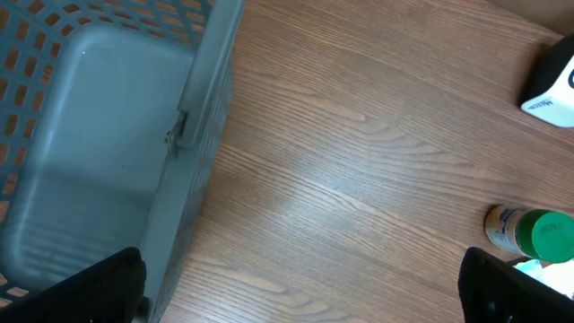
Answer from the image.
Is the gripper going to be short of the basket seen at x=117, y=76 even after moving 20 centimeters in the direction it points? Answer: yes
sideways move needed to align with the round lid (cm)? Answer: right: 32.9 centimeters
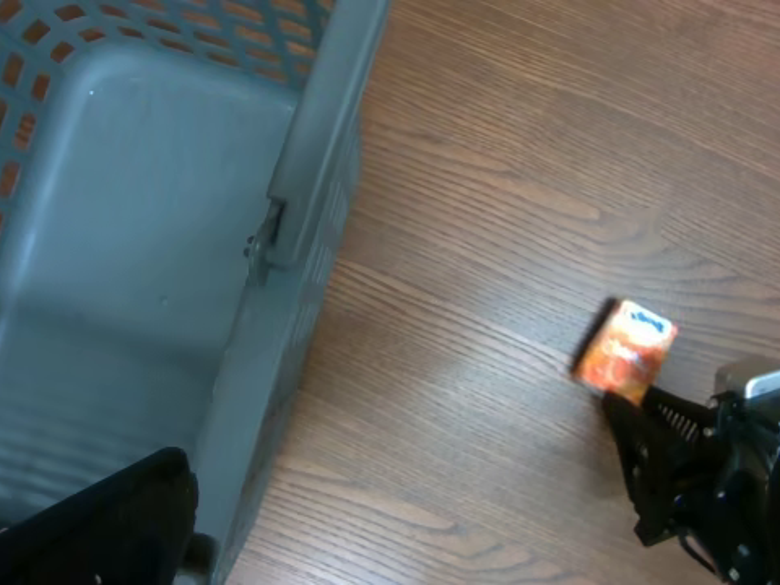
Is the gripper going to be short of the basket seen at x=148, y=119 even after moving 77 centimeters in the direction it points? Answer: no
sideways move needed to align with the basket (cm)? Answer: left: 23.9 centimeters
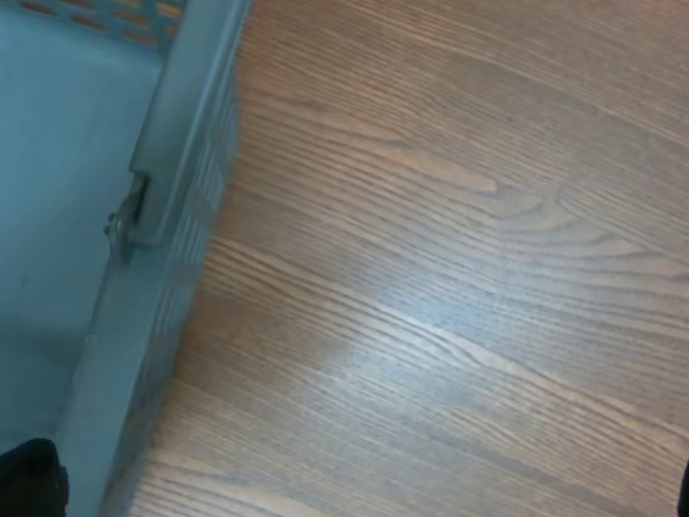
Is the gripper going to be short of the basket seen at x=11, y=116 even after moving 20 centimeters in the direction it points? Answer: yes
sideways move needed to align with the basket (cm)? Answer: left: 24.1 centimeters
